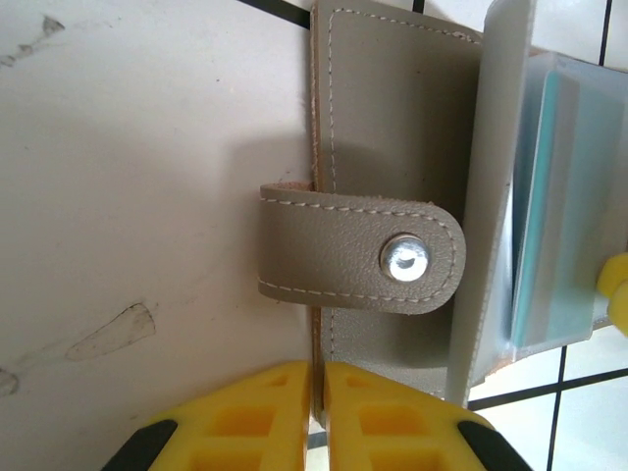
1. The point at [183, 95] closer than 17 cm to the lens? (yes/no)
yes
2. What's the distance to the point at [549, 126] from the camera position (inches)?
4.6 in
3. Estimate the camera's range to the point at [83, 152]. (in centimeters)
6.7 cm
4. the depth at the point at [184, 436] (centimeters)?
6.1 cm
